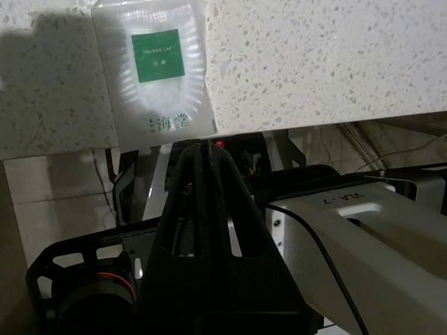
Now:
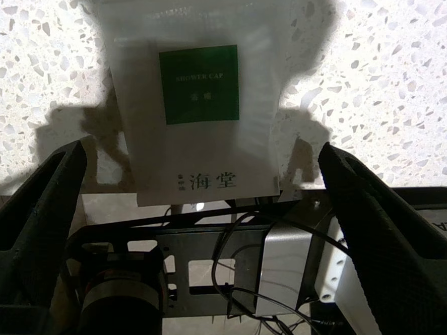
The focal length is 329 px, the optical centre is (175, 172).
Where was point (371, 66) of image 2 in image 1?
[256, 44]
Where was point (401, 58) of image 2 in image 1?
[271, 39]
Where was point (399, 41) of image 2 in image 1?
[268, 29]
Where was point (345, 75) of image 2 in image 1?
[243, 50]
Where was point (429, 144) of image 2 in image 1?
[302, 94]
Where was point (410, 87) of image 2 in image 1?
[281, 57]
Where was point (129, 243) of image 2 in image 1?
[97, 251]
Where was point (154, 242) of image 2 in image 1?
[120, 246]
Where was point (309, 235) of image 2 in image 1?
hidden
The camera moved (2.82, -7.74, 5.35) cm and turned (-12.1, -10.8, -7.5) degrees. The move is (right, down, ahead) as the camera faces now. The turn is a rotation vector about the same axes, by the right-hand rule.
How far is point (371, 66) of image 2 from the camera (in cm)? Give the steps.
In image 1: (256, 44)
Lens distortion: small
Without the rotation = (256, 44) rotated by (12.1, 10.8, 7.5) degrees = (365, -40)
Parallax in y = -40 - 66 = -106 px
Pixels from centre = -40 - 172 = -212 px
Depth = (focal length * move down - pixels from centre * move ahead) / parallax = (329 * (-7.74) - (-212) * 5.35) / (-106) = (-2546.46 - (-1134.2)) / (-106) = -1412.26 / (-106) = 13.3 cm
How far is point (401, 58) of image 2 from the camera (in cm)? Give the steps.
In image 1: (271, 39)
Lens distortion: small
Without the rotation = (271, 39) rotated by (12.1, 10.8, 7.5) degrees = (386, -46)
Parallax in y = -46 - 58 = -104 px
Pixels from centre = -46 - 172 = -218 px
Depth = (focal length * move down - pixels from centre * move ahead) / parallax = (329 * (-7.74) - (-218) * 5.35) / (-104) = (-2546.46 - (-1166.3)) / (-104) = -1380.16 / (-104) = 13.3 cm
